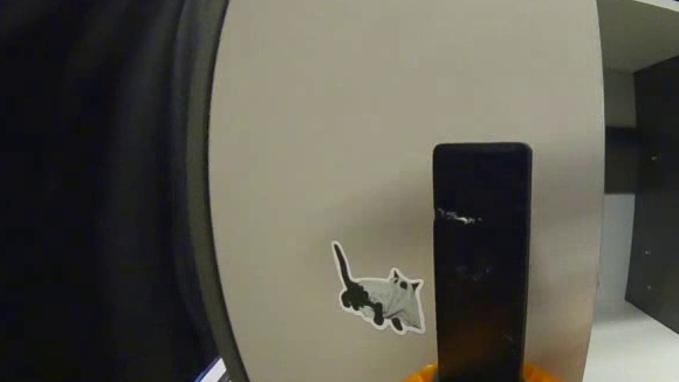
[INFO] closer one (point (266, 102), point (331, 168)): point (331, 168)
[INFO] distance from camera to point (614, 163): 455 millimeters
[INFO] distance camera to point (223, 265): 256 millimeters
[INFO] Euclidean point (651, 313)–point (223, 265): 566 millimeters
